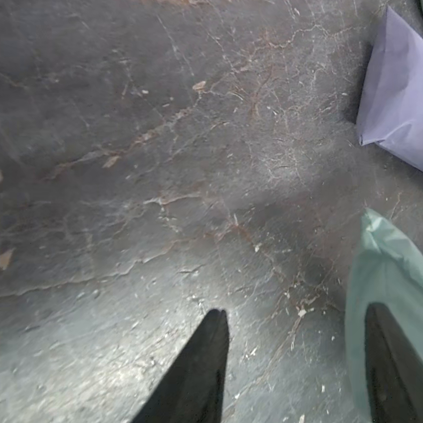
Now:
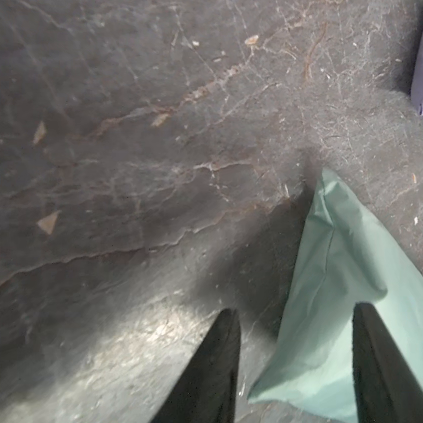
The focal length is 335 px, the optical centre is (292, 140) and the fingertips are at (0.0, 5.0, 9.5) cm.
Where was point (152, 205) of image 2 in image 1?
[103, 238]
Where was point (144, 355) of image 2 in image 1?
[95, 378]
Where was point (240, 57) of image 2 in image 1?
[188, 101]
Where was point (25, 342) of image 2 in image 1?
out of view
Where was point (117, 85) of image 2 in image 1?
[70, 133]
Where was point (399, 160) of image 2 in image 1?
[348, 185]
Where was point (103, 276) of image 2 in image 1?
[55, 306]
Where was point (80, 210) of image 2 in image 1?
[33, 247]
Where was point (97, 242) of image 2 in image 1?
[49, 275]
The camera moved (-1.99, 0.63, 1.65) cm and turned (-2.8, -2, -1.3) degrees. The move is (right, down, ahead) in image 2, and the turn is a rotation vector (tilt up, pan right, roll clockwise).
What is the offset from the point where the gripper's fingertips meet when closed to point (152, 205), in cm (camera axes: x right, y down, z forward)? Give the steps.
Same point in image 1: (103, 238)
Lens distortion: small
With the camera's turn undone = (103, 238) rotated by (2.8, 2, 1.3) degrees = (118, 215)
Shift in x = 118 − 152 = -34 px
Pixels from centre = 118 − 292 = -174 px
Depth = (focal length × move right − pixels from centre × move ahead) ÷ shift = (335 × (-1.99) − (-174) × 1.65) ÷ (-34) = (-666.65 − (-287.1)) ÷ (-34) = -379.55 ÷ (-34) = 11.2 cm
Right of the camera ≈ -4.7 cm
Down from the camera ≈ 2.0 cm
From the fingertips = (right, down, depth) − fingertips = (-4.7, 2.0, 11.2) − (0.0, 5.0, 9.5) = (-4.7, -3.0, 1.7) cm
Between the fingers? no
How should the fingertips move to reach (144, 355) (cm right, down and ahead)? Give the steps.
Same point in image 1: (95, 378)
Lens distortion: small
With the camera's turn undone = (95, 378) rotated by (2.8, 2, 1.3) degrees = (111, 346)
Shift in x = 111 − 144 = -33 px
Pixels from centre = 111 − 292 = -181 px
Depth = (focal length × move right − pixels from centre × move ahead) ÷ shift = (335 × (-1.99) − (-181) × 1.65) ÷ (-33) = (-666.65 − (-298.65)) ÷ (-33) = -368 ÷ (-33) = 11.2 cm
Right of the camera ≈ -5.0 cm
Down from the camera ≈ 6.7 cm
From the fingertips = (right, down, depth) − fingertips = (-5.0, 6.7, 11.2) − (0.0, 5.0, 9.5) = (-5.0, 1.7, 1.7) cm
Between the fingers? no
